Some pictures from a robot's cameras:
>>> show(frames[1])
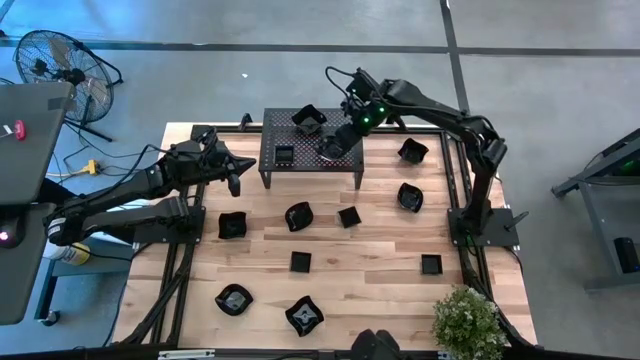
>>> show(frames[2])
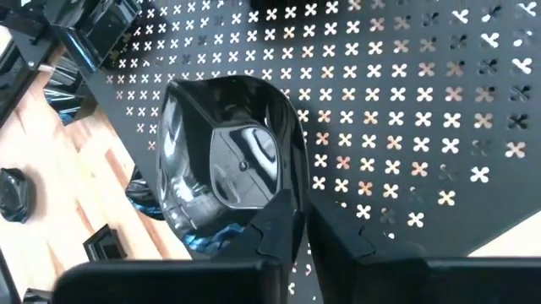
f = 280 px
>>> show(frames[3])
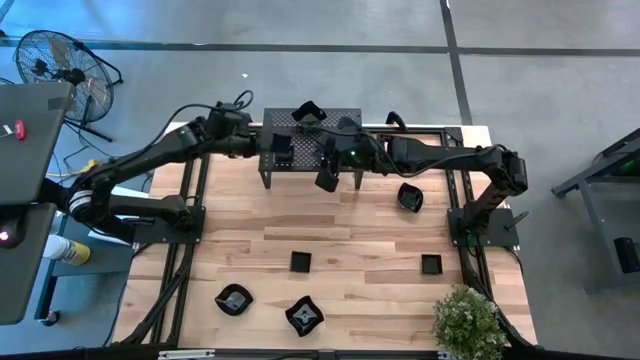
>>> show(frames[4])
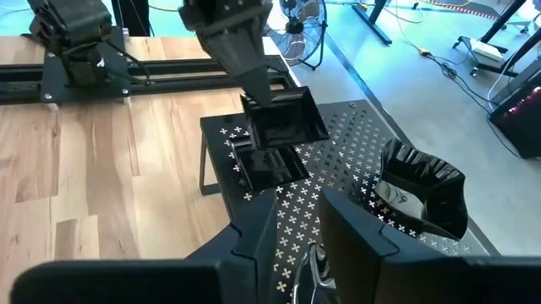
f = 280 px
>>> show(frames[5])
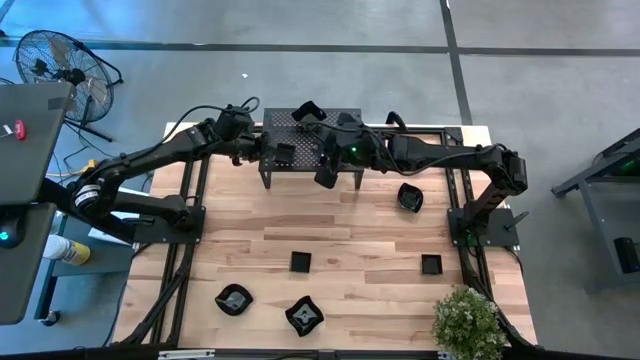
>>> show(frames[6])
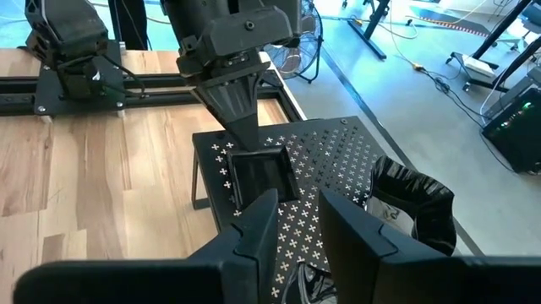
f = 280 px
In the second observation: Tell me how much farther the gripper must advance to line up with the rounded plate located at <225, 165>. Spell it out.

five centimetres

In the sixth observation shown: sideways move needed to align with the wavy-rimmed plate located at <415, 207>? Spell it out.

right: thirteen centimetres

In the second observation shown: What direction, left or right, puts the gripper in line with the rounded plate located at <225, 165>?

left

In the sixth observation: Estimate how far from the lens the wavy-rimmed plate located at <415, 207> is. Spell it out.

twenty-eight centimetres

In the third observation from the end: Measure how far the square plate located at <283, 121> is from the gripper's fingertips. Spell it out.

fifteen centimetres

